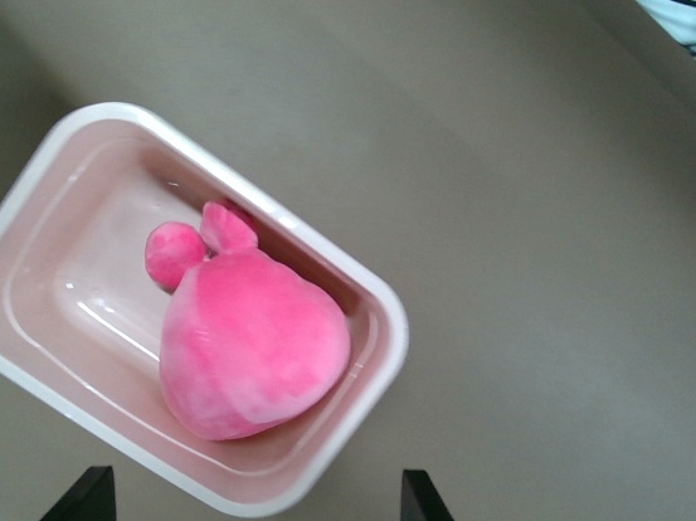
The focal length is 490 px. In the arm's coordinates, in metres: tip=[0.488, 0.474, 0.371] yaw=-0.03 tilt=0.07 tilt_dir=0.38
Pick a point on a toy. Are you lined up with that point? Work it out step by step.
Toy: pixel (224, 359)
Where the gripper would land: (262, 328)
Gap right in the image ~ -0.029 m
Gap up in the image ~ -0.001 m
Image right, in the arm's axes = (cos(yaw), sin(yaw)) = (cos(-0.03), sin(-0.03)) = (1.000, -0.030)
Image up, in the arm's axes = (-sin(yaw), cos(yaw)) = (0.030, 1.000)
Move = gap right * image right + gap up * image up = -0.029 * (1.000, -0.030) + (-0.001) * (0.030, 1.000) = (-0.029, 0.000) m
Goal = tip + move = (0.488, 0.474) + (-0.029, 0.000) = (0.459, 0.474) m
Length of the move = sqrt((-0.029)**2 + 0.000**2) = 0.029 m
Lined up (within 0.02 m)? 0.029 >= 0.02, so no
